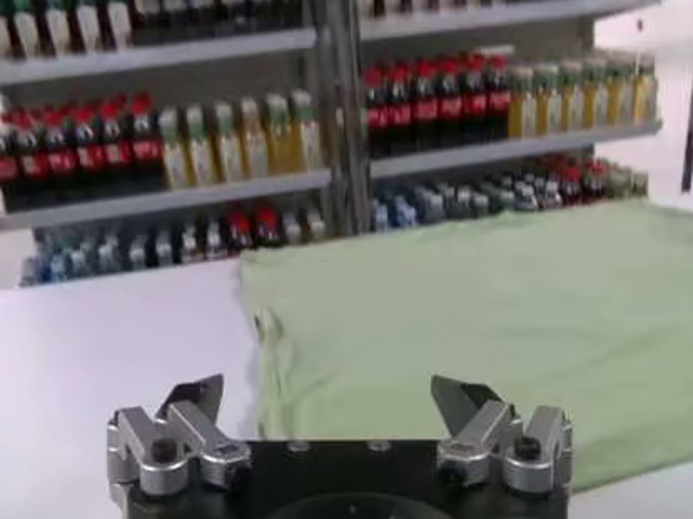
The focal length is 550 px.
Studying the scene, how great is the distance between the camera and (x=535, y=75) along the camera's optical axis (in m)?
1.210

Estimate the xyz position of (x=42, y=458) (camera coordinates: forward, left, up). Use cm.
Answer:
(32.3, 18.8, -12.3)

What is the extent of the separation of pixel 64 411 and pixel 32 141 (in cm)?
86.6

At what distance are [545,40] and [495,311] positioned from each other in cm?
116.9

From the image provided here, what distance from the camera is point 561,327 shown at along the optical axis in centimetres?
43.3

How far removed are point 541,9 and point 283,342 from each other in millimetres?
999

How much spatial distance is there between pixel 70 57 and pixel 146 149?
0.686 feet

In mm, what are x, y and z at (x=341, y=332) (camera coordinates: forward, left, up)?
(441, 5, -59)

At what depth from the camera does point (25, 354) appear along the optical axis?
16.84 inches

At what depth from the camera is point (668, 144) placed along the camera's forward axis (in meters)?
1.695

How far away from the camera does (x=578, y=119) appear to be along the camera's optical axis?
4.146ft

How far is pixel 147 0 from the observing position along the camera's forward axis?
3.092ft

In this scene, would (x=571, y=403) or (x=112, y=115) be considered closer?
(x=571, y=403)

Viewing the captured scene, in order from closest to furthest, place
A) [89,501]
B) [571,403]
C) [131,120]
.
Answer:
1. [89,501]
2. [571,403]
3. [131,120]

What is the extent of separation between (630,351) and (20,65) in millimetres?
1032

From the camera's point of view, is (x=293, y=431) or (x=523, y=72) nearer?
(x=293, y=431)

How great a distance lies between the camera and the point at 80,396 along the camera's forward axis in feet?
1.229

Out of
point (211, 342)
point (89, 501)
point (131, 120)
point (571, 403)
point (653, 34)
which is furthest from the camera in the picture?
point (653, 34)

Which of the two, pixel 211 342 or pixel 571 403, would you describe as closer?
pixel 571 403

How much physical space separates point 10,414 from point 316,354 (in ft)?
0.718

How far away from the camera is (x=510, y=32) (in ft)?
4.437

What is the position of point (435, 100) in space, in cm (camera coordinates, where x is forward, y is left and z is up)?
(116.3, -18.2, 33.1)

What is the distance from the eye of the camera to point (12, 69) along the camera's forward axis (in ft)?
3.056
